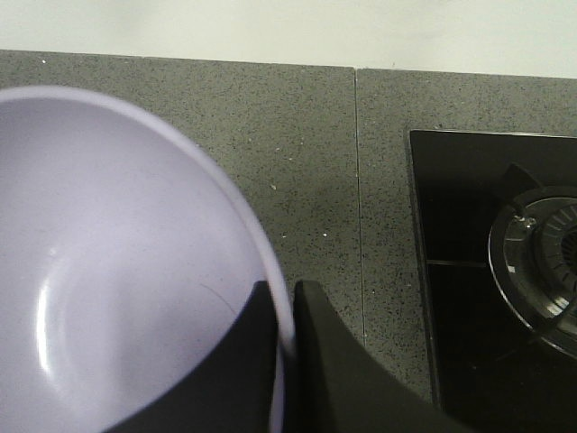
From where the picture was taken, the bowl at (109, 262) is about 162 millimetres away.
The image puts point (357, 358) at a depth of 80 millimetres.
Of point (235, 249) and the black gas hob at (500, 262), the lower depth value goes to point (235, 249).
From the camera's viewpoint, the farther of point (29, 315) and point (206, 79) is point (206, 79).
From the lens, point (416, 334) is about 395 millimetres away.
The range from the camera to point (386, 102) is 547 millimetres.
